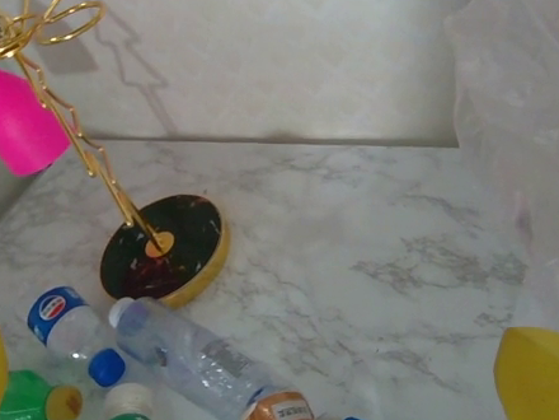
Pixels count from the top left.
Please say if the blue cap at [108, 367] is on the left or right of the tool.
left
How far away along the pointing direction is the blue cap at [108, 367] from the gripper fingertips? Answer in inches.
10.3
